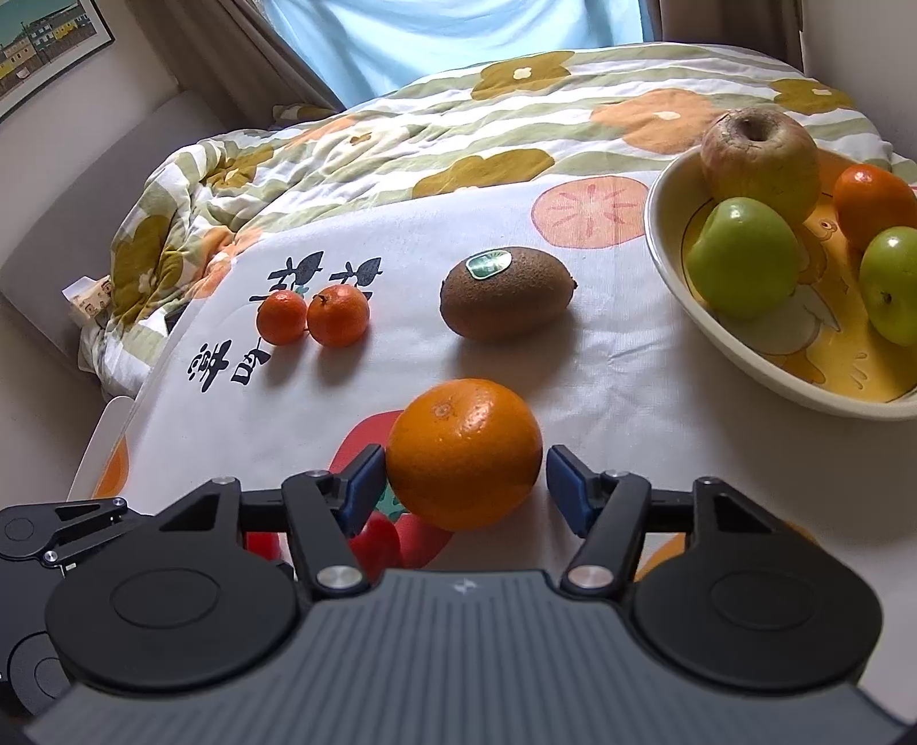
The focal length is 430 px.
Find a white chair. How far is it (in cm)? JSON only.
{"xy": [106, 424], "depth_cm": 24.6}
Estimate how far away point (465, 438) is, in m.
0.123
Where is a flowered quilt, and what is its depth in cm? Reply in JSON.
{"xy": [400, 137], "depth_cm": 91.0}
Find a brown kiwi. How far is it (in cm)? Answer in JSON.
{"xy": [505, 290], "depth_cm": 19.1}
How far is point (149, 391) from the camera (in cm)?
29.0
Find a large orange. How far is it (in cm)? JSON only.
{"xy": [464, 452], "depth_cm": 12.2}
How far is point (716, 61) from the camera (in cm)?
72.1
